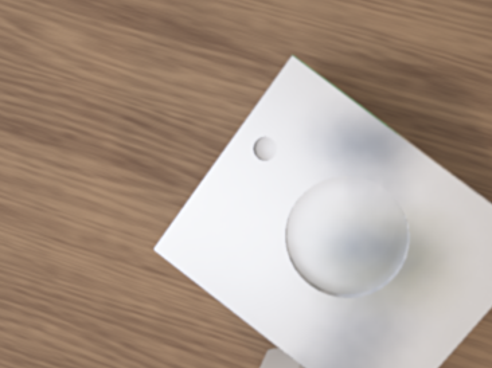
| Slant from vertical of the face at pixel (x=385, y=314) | 90 degrees |
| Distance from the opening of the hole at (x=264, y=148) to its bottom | 0.5cm |
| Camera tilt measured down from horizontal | 77 degrees |
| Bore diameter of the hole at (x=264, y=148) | 0.9cm |
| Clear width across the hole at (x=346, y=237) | 4.7cm |
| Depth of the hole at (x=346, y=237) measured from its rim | 0.5cm |
